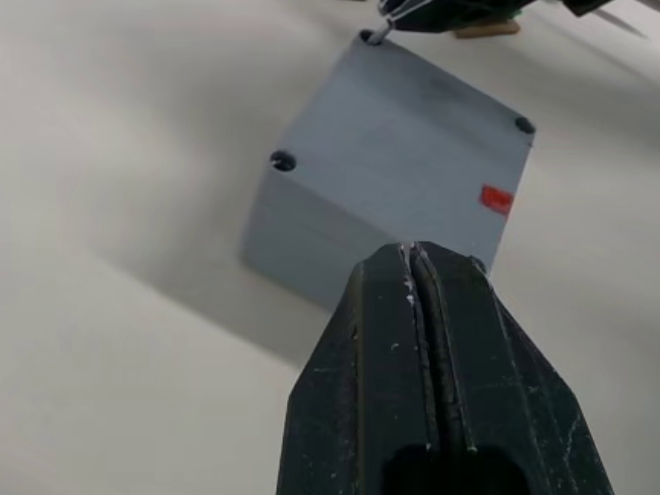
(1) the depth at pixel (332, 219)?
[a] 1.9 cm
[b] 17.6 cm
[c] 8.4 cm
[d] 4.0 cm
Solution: b
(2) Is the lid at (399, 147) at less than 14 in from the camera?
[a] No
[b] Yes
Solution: b
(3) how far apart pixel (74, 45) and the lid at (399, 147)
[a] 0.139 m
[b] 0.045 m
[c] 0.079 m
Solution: a
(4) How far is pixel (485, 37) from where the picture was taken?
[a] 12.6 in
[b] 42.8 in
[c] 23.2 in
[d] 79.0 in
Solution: a
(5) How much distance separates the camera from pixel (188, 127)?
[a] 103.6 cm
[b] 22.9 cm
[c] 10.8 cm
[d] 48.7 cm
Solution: b
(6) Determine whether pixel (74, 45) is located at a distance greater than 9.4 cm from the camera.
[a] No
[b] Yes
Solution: b
